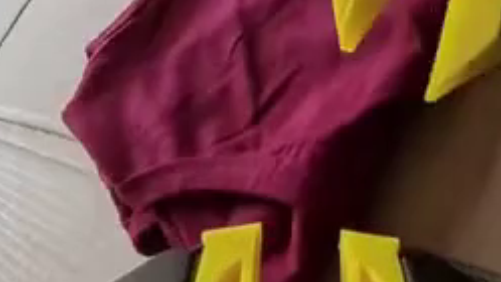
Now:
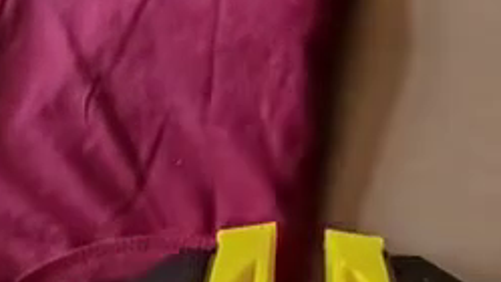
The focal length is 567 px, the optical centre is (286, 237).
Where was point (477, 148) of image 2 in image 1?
out of view
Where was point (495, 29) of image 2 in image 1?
out of view
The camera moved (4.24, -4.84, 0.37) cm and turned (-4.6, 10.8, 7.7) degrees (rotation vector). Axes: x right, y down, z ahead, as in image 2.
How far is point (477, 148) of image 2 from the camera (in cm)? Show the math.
Same point in image 1: out of view, so can't triangulate
Depth by eye ≈ 23.8 cm
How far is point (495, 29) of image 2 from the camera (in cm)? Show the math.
Same point in image 1: out of view, so can't triangulate
Depth by eye ≈ 24.8 cm
